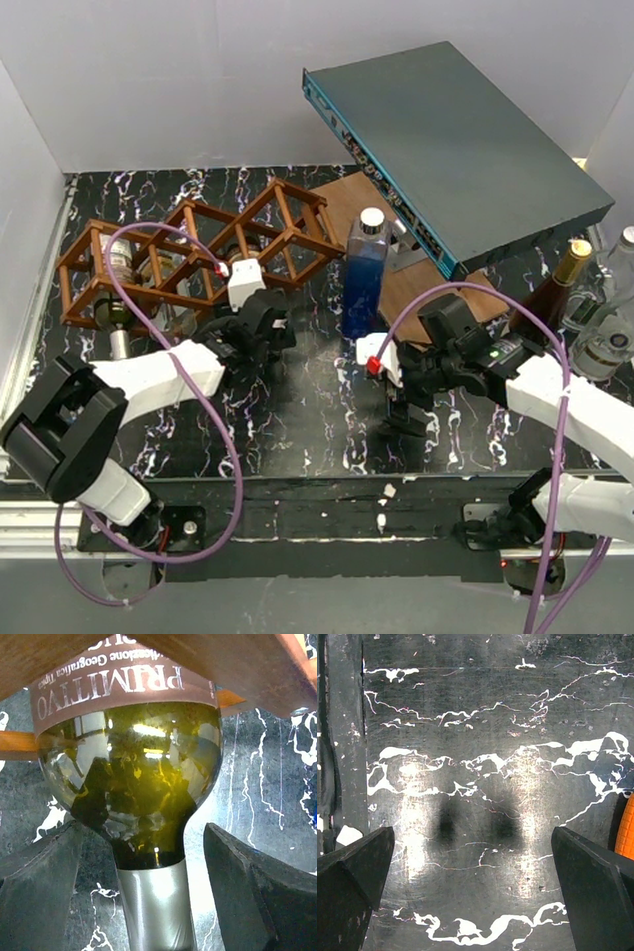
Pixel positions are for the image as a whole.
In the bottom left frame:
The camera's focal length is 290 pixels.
In this picture, how far from the camera is the wine bottle at (135, 779)? Give it in inches. roughly 3.7 in
